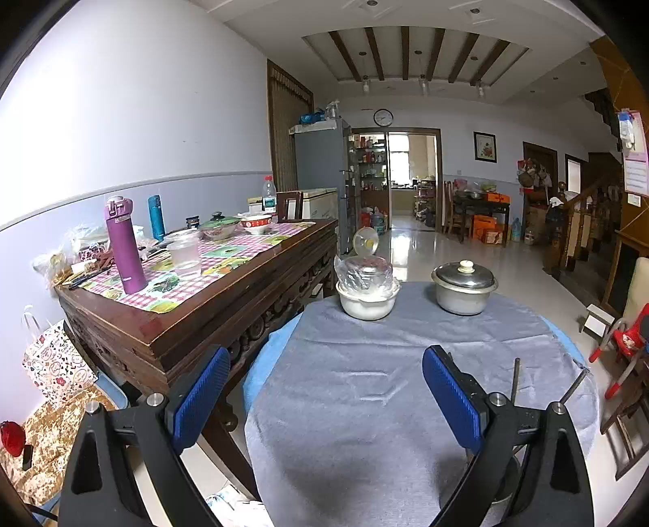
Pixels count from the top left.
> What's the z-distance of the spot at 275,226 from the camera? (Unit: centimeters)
105.3
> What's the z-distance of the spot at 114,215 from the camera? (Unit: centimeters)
37.0
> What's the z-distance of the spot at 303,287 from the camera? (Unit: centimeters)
85.4
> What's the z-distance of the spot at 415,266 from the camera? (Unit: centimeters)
278.4
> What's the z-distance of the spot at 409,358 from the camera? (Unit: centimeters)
52.1
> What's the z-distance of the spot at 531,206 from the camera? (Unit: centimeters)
343.6
